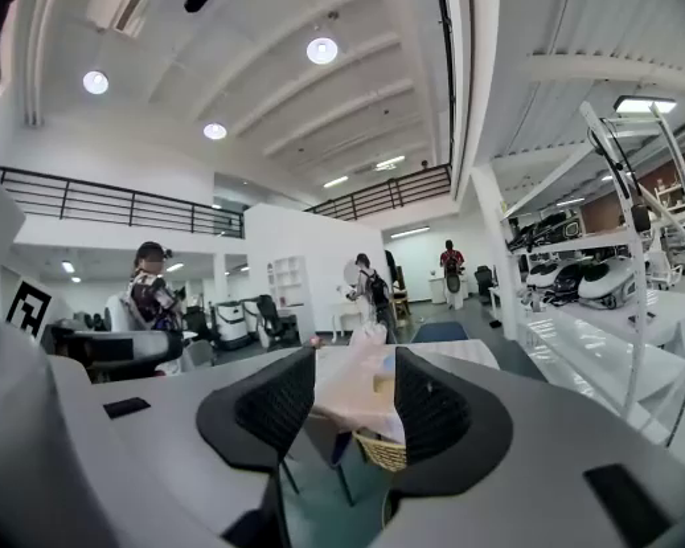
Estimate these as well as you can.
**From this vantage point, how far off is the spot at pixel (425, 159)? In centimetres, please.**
695.0

